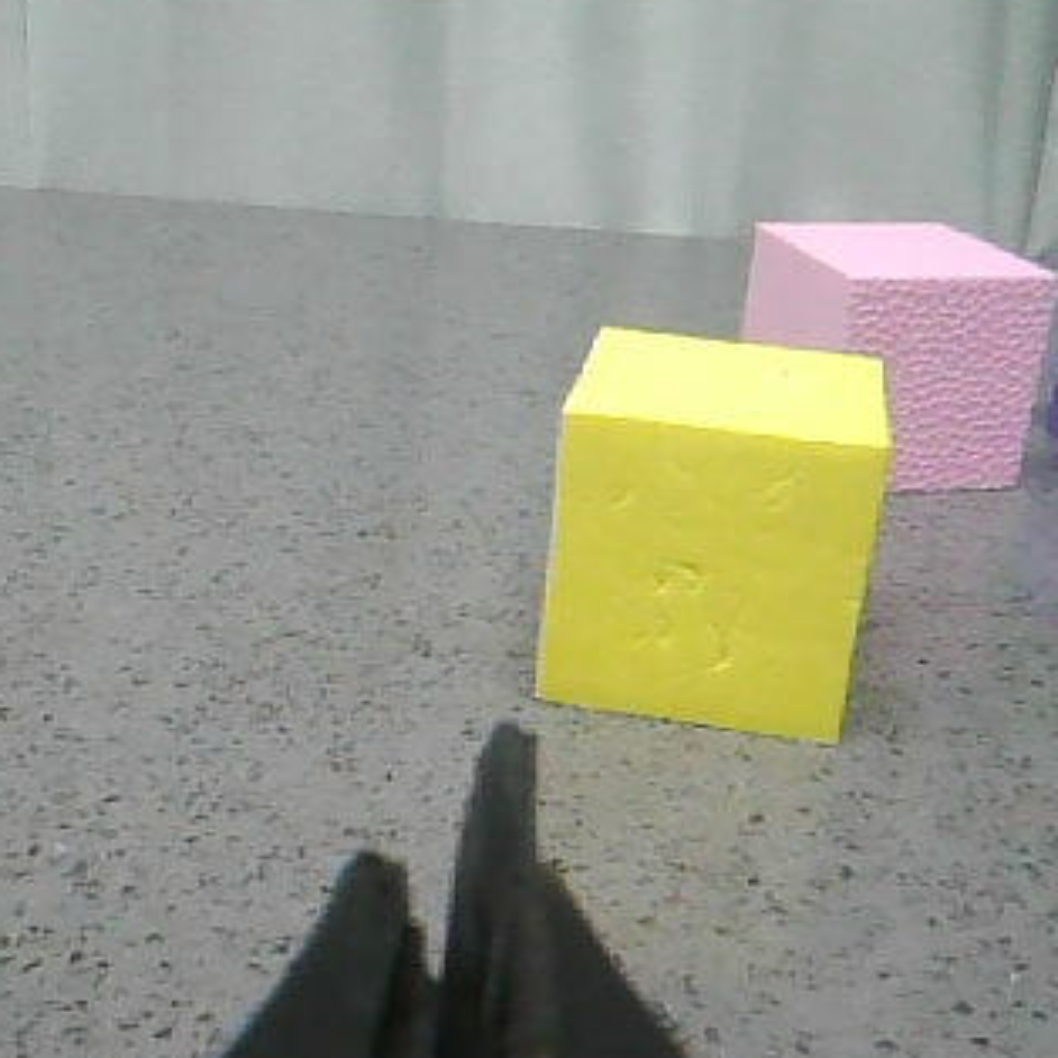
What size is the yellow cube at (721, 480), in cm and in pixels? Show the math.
Physical size ≈ 7.9 cm
Edge pixels: (691, 720), (738, 346)
Size in pixels = √((738 − 691)² + (720 − 346)²) = 377 px
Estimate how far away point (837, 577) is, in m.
0.31
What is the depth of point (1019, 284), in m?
0.44
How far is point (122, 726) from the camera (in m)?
0.32
